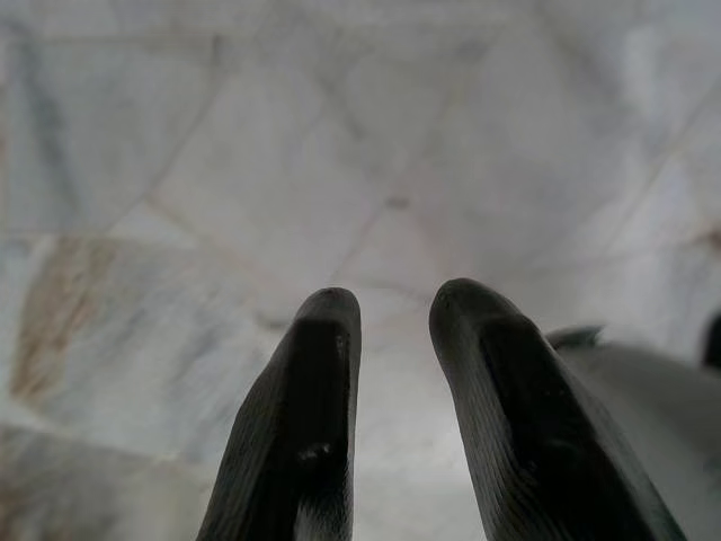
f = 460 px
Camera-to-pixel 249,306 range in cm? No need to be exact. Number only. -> 71
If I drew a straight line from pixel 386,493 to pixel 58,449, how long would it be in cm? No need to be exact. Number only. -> 57
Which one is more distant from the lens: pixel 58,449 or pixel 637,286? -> pixel 58,449
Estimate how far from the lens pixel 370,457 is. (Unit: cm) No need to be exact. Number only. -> 68
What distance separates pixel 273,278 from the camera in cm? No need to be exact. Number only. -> 71
